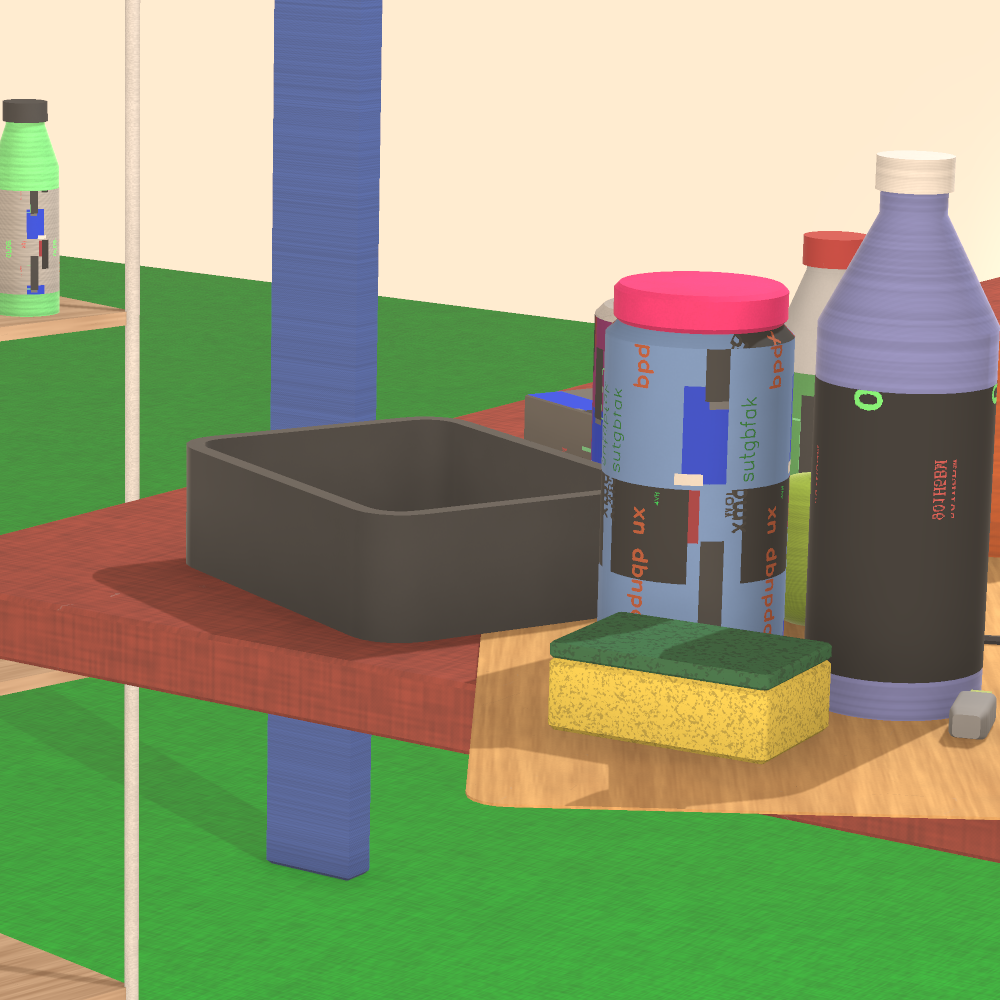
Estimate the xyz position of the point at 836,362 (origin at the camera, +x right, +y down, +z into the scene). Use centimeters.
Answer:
(12.7, -5.2, 140.0)

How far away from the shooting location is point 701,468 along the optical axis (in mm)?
1446

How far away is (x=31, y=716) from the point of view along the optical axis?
423.2 centimetres

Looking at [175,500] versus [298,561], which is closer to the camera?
[298,561]

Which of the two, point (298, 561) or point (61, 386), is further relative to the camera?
point (61, 386)

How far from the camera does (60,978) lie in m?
2.63

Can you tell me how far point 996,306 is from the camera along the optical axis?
2424 millimetres

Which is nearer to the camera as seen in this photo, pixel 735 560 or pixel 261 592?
pixel 735 560

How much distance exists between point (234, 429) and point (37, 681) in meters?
3.43

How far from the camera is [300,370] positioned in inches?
141.32

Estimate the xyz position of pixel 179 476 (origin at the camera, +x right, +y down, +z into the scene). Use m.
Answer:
(-0.482, -0.035, 5.560)

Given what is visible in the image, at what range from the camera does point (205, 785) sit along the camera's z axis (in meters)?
3.98

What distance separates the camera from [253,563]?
1589mm

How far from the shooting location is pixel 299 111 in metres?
3.54

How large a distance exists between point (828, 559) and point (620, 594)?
0.10 m

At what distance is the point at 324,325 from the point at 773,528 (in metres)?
2.12

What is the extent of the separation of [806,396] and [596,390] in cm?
10.0
